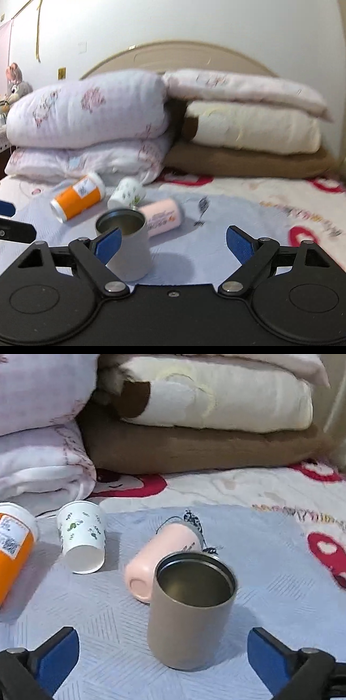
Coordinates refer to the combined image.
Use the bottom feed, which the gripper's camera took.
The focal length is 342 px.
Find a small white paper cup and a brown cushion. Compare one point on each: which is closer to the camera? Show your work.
Small white paper cup: at (82, 542), depth ≈ 41.4 cm
Brown cushion: at (201, 450), depth ≈ 71.4 cm
Depths: 41.4 < 71.4
Closer to the camera: small white paper cup
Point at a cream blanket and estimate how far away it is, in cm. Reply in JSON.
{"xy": [215, 395], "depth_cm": 64.0}
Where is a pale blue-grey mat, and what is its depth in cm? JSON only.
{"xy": [109, 637], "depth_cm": 37.1}
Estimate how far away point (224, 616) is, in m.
0.30
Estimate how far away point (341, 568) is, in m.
0.56
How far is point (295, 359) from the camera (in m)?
0.67
